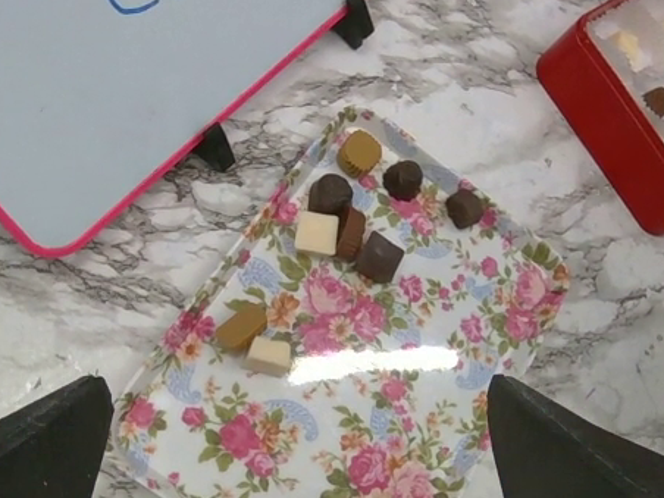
> How far off is the flowered tray at [347, 494] from the hand's fingertips?
(A) 27.5 cm
(B) 13.0 cm
A
